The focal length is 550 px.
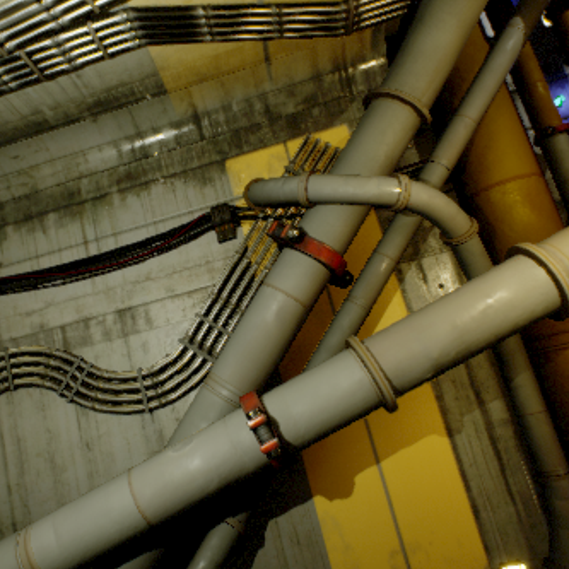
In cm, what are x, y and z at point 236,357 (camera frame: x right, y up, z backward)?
(-43, -63, -466)

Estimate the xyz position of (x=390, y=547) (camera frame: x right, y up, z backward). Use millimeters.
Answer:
(900, -2333, -5013)

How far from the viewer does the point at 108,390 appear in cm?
528

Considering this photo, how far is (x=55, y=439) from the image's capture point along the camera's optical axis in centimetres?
526

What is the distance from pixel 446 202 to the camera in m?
4.91

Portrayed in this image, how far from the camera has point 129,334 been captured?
5.46 m

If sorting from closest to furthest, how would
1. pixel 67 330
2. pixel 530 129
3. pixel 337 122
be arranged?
pixel 67 330
pixel 337 122
pixel 530 129

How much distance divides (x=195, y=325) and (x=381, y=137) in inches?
96.3

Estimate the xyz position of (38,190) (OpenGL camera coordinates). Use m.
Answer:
(-2.77, 1.06, -5.80)

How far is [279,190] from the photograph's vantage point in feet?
16.3

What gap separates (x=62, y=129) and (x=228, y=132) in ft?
5.77

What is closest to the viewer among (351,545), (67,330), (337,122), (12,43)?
(12,43)

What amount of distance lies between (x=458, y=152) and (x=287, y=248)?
1.84 meters

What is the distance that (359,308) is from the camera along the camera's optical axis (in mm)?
5049

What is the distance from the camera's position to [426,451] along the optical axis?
5167 millimetres

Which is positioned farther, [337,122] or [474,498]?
[337,122]

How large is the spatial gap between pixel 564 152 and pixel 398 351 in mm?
2974

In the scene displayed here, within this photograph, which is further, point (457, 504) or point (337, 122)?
point (337, 122)

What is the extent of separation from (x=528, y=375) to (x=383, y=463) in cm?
146

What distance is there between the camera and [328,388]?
162 inches

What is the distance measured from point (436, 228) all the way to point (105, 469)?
402 centimetres

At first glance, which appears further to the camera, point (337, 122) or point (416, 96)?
point (337, 122)

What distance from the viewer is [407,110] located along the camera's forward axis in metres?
5.06
